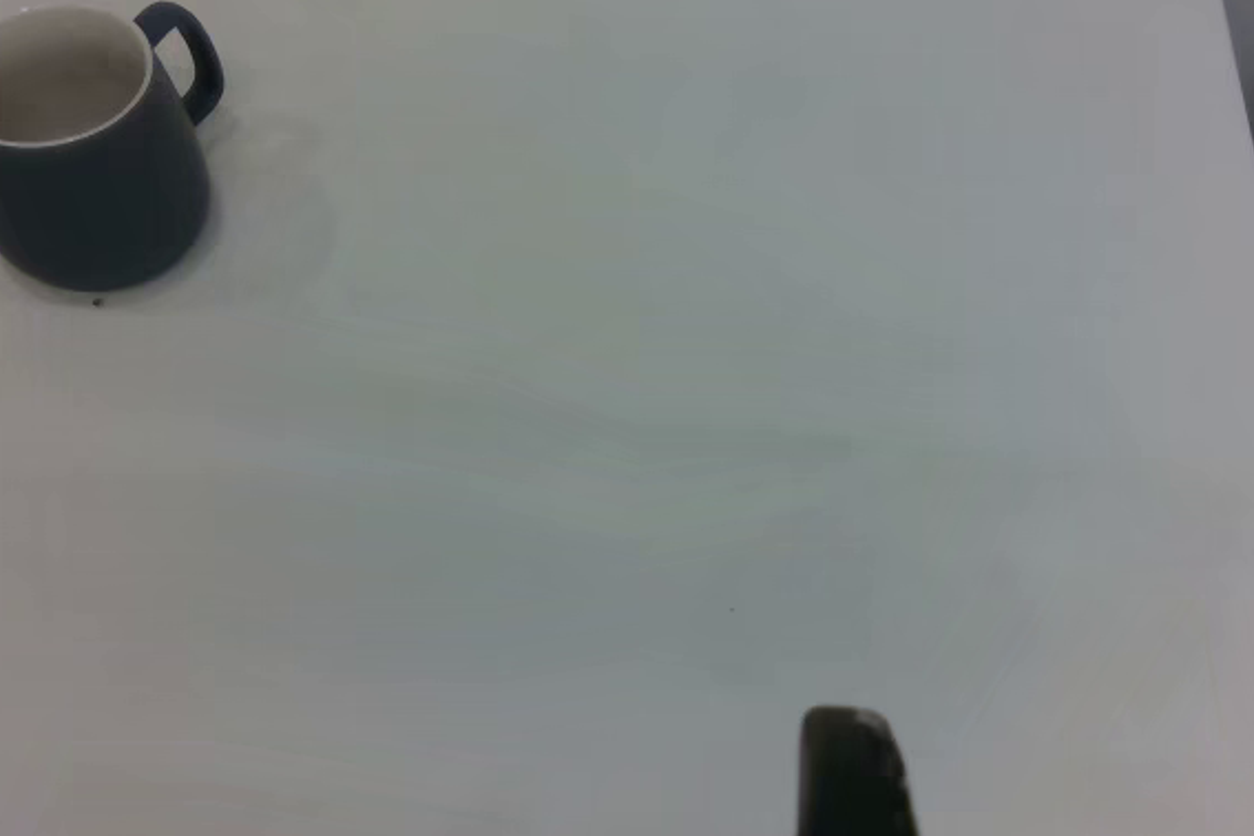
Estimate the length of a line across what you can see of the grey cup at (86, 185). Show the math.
True size ≈ 11.6 cm
Opposite edges: (79, 8), (91, 293)
Size in the image = √((91 − 79)² + (293 − 8)²) = 285 px
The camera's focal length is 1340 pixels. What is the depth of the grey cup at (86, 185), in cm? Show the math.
Distance from the camera = focal length × true size / size in the image = 1340 × 11.6 / 285 = 54.5 cm
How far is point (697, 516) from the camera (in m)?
0.54
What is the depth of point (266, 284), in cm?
59.1
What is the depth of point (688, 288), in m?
0.60
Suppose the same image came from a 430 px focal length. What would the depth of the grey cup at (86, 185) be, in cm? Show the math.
Distance from the camera = focal length × true size / size in the image = 430 × 11.6 / 285 = 17.5 cm
